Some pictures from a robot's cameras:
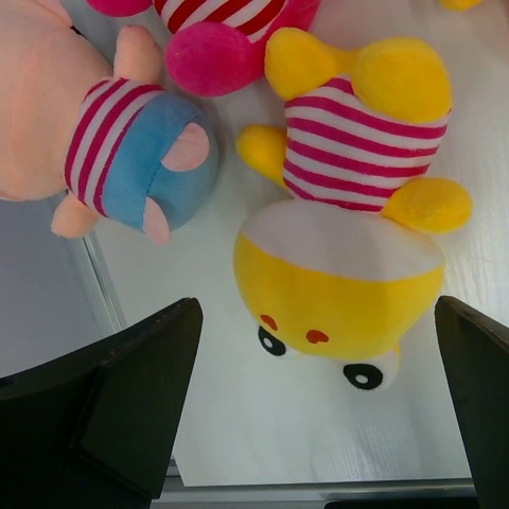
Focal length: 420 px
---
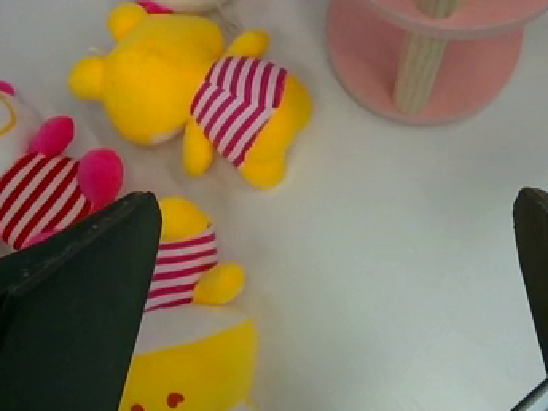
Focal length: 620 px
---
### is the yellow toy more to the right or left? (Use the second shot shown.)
left

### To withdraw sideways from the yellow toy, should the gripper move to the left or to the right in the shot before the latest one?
left

